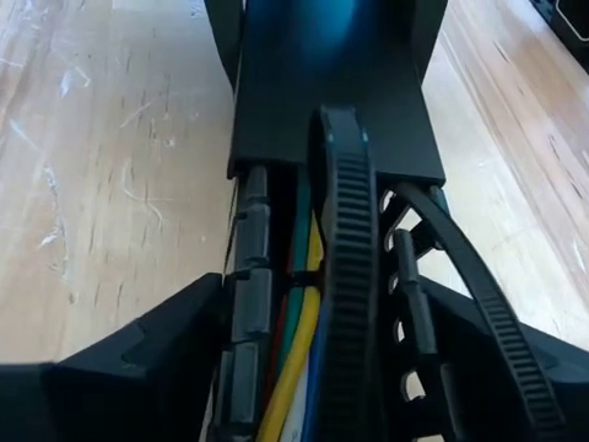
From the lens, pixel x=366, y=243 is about 6 cm away.
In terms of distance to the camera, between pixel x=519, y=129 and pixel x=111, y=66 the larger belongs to pixel x=519, y=129.
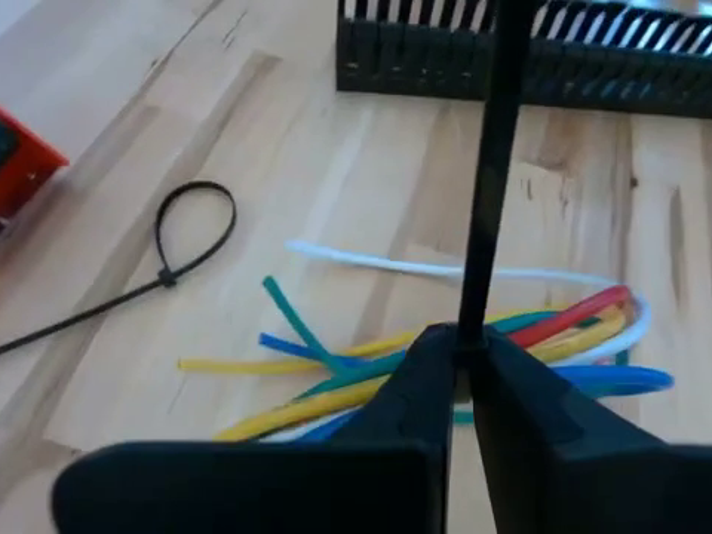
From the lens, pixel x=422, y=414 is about 7 cm away.
